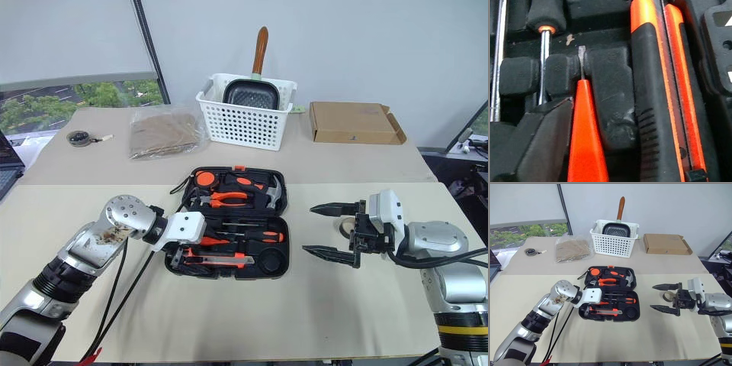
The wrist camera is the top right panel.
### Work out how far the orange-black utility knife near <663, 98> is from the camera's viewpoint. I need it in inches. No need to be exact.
Close to 4in.

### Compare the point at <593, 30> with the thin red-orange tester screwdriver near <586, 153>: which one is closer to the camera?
the thin red-orange tester screwdriver near <586, 153>

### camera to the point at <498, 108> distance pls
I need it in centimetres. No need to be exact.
Looks like 12cm.

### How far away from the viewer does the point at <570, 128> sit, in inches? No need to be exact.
Roughly 4in from the viewpoint.

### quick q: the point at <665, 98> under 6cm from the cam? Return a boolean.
false

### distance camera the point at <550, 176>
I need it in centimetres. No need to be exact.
Its depth is about 8cm.

